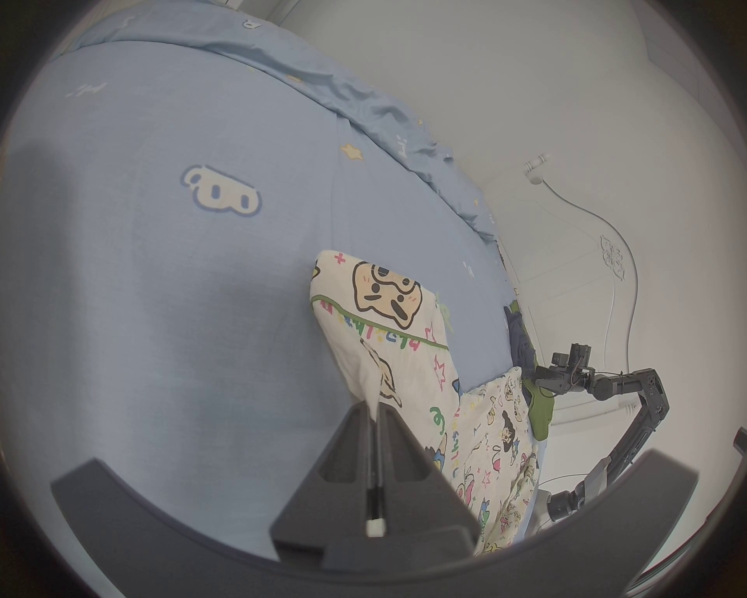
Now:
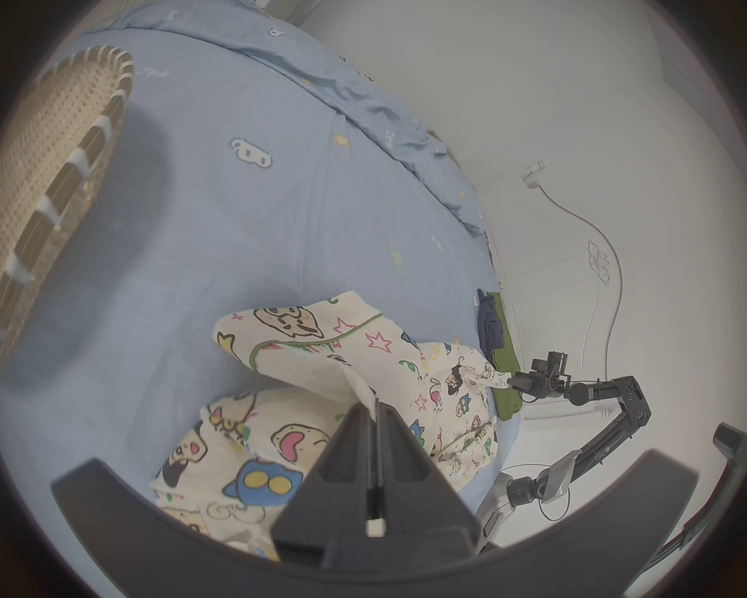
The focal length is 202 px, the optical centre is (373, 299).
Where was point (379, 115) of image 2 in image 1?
[387, 117]
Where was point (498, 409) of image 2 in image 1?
[534, 431]
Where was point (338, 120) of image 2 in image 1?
[342, 126]
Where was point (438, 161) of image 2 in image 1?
[451, 167]
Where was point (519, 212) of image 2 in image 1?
[526, 211]
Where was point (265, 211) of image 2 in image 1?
[266, 311]
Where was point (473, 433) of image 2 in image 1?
[522, 474]
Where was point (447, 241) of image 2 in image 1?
[474, 262]
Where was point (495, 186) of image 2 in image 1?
[497, 184]
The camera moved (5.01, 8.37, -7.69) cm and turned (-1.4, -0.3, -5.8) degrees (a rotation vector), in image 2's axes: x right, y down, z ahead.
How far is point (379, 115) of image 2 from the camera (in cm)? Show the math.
Match in image 1: (387, 117)
Lens distortion: too large to triangulate
Estimated depth ≈ 37.7 cm
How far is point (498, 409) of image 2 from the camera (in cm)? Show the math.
Match in image 1: (534, 431)
Lens distortion: too large to triangulate
Estimated depth ≈ 50.4 cm
